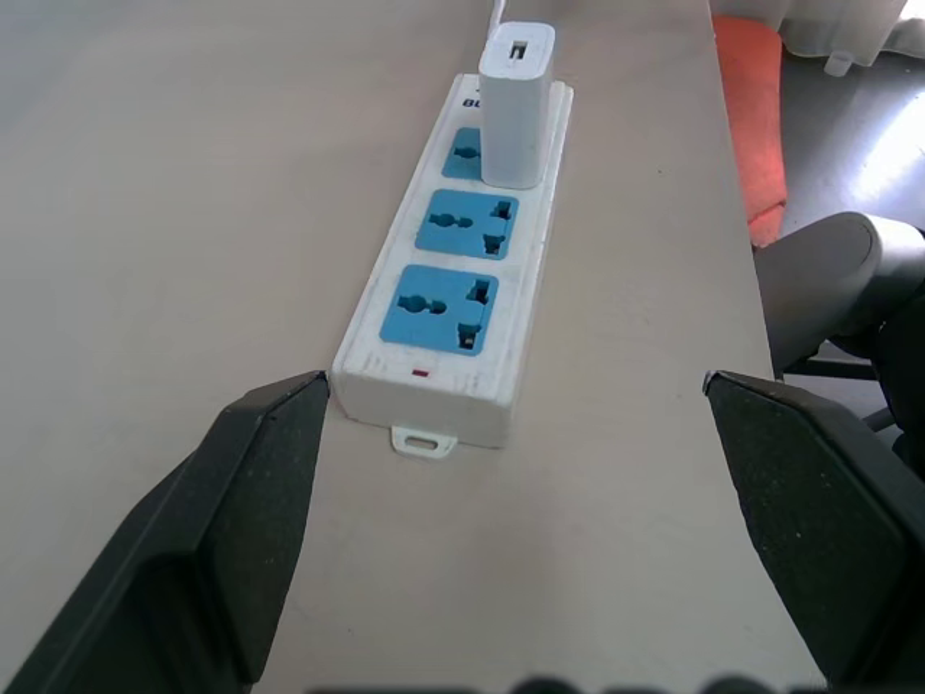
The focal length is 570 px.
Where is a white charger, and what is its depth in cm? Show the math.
Pixel: (518, 103)
Edges: (480, 103), (548, 107)
Apparent size = √((548 - 480)² + (107 - 103)²) = 68 px
Actual size ≈ 2.4 cm
Distance = focal length · actual size / apparent size = 570 · 2.4 / 68 = 20.1 cm
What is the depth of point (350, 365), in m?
0.18
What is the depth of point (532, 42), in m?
0.20
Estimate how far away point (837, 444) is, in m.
0.07
